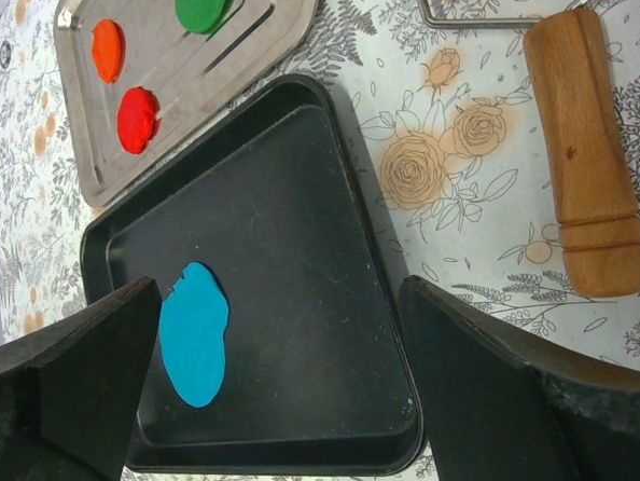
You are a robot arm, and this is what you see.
Guess the length of the rolling pin at pixel <601, 233>. I need it in centimetres. roughly 11.4 cm
What depth would a depth sensor at the camera report for the rolling pin at pixel <601, 233>? I need it in centimetres. roughly 18.0 cm
